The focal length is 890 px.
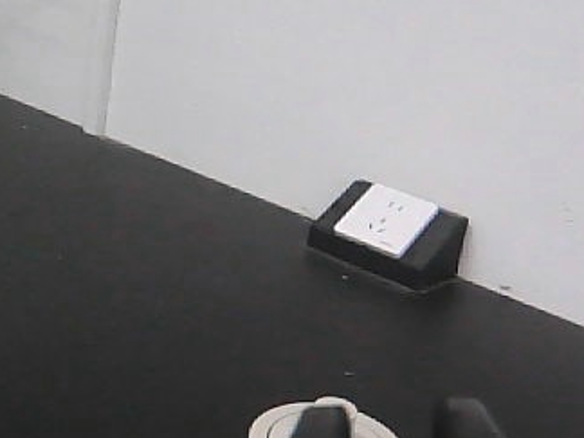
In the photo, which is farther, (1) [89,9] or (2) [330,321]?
(1) [89,9]

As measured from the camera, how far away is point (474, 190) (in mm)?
953

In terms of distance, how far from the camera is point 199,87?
3.834 ft

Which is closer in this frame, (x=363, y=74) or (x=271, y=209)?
(x=363, y=74)

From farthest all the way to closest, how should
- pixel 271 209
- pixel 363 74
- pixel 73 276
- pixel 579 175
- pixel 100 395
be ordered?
pixel 271 209 → pixel 363 74 → pixel 579 175 → pixel 73 276 → pixel 100 395

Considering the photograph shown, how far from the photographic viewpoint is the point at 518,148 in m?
0.915

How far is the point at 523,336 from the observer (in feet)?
2.759

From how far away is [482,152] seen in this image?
940 mm

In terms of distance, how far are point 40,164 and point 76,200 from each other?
133 millimetres

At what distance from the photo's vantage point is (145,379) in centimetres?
64.7

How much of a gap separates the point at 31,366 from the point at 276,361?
0.179 meters

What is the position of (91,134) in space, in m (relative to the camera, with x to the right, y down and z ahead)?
(-0.276, -0.118, 1.283)

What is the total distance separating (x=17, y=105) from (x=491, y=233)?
2.440 feet

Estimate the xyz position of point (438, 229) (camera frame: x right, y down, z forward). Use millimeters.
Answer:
(156, 11, 942)

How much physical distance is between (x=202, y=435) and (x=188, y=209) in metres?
0.471

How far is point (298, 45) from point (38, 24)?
1.501 feet

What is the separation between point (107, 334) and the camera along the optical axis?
70.3cm

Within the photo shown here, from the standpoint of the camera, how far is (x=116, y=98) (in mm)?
1261

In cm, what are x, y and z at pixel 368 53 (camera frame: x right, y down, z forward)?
(8.6, -18.7, 100.7)

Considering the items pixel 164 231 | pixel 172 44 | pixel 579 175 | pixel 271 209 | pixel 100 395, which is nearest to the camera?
pixel 100 395

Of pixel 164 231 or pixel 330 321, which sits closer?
pixel 330 321

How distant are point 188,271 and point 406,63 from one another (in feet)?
1.108

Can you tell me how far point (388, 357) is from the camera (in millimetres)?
745
